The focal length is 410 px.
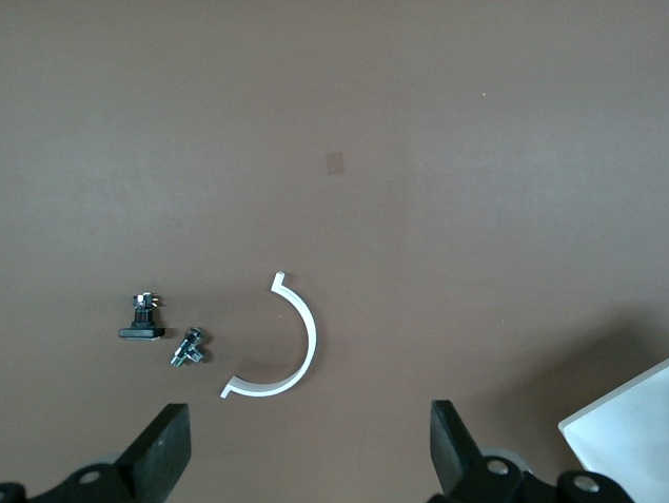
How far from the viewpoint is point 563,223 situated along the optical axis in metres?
0.53

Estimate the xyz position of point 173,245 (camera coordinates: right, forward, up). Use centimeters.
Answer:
(-22.6, 57.3, 0.9)

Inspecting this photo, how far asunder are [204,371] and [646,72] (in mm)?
706

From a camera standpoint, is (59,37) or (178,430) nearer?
(178,430)

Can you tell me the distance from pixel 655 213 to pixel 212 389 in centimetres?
64.6

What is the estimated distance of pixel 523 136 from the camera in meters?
0.53

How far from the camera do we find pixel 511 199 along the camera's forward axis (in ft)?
1.75

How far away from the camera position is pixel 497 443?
0.56 metres

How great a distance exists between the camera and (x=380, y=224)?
54.9 cm

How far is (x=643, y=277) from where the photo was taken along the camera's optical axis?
0.53 metres

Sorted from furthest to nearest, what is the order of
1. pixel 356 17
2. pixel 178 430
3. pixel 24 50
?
pixel 24 50 > pixel 356 17 > pixel 178 430

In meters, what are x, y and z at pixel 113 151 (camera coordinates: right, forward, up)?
(-0.308, 0.569, 0.139)

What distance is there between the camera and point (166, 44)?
1.809 ft

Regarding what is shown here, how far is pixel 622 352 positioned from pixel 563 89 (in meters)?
0.36

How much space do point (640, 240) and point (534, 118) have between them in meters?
0.21

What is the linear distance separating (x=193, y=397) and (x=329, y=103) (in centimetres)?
45.4

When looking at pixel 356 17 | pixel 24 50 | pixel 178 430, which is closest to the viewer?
pixel 178 430

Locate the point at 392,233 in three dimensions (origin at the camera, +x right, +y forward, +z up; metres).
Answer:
(0.078, 0.549, 0.024)

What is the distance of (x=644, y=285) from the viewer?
1.737 feet

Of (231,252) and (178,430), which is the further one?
(231,252)

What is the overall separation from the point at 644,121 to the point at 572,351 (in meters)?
0.31

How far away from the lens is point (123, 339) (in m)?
0.59

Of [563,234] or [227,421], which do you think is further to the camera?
[227,421]
